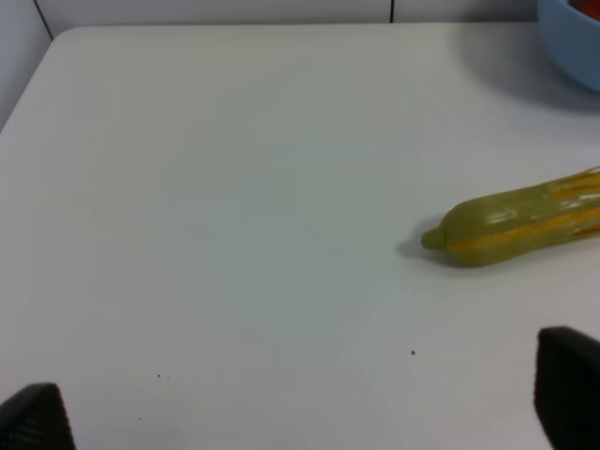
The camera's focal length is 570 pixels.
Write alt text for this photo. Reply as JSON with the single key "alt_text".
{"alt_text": "A mostly bare white tabletop with a long green and yellow object at the right, part of a blue round container in the top right corner, and dark gripper tips at the bottom edges."}

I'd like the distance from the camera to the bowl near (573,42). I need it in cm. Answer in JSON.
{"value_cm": 46.8}

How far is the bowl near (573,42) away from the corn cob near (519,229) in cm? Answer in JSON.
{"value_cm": 20.7}

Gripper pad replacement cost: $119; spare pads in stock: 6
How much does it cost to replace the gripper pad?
$119

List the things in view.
White tabletop, green and yellow corn-like object, blue bowl-like container, two dark gripper tips

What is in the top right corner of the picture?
It is part of a blue, round, bowl-like container with something reddish inside.

